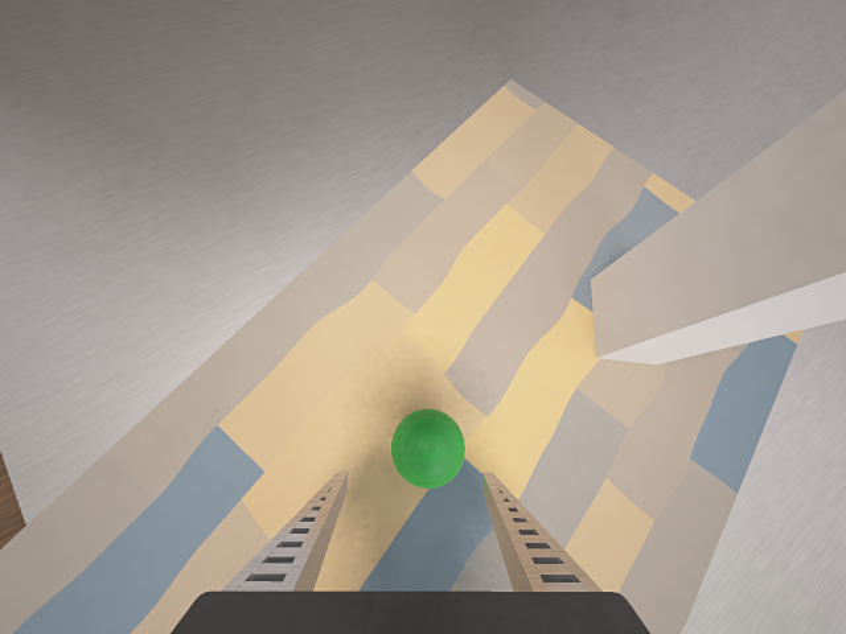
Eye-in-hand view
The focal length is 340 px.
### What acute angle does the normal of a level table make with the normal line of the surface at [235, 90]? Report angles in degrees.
about 0 deg

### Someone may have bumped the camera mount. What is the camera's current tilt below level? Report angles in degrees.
about 71 deg

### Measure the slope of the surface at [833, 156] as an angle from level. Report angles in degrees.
about 90 deg

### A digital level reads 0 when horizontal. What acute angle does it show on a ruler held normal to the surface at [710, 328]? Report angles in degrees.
about 0 deg

